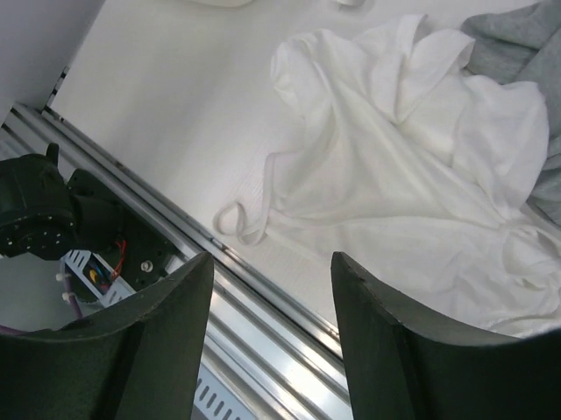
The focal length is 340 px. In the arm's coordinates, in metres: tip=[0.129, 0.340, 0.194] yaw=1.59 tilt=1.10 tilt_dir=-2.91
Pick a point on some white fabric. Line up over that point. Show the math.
White fabric: at (414, 171)
Where the gripper would land: (351, 269)
Offset right in the picture ≈ 0.061 m
Offset up in the picture ≈ 0.084 m
Picture right, in the arm's axes = (cos(yaw), sin(yaw)) = (cos(1.59), sin(1.59)) = (-0.019, 1.000)
Picture up, in the arm's axes = (-sin(yaw), cos(yaw)) = (-1.000, -0.019)
Move = offset right * picture right + offset up * picture up = 0.061 * (-0.019, 1.000) + 0.084 * (-1.000, -0.019) = (-0.085, 0.059) m
Goal = tip + move = (0.129, 0.340) + (-0.085, 0.059) = (0.044, 0.399) m
Distance to move = sqrt((-0.085)^2 + 0.059^2) = 0.103 m
Lined up to begin with (within 0.02 m)? 0.103 >= 0.02, so no
